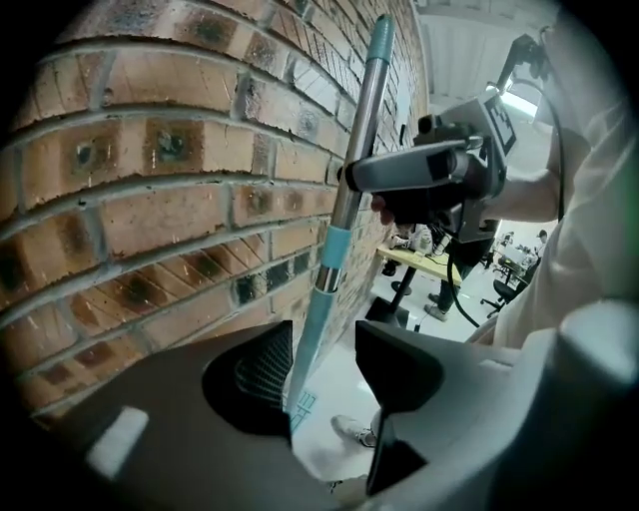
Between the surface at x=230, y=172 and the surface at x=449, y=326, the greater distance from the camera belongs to the surface at x=449, y=326.
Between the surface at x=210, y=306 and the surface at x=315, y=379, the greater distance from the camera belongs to the surface at x=315, y=379.
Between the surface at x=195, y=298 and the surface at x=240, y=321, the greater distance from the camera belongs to the surface at x=240, y=321.
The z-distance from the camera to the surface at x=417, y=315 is one thousand four hundred eighty-two millimetres.
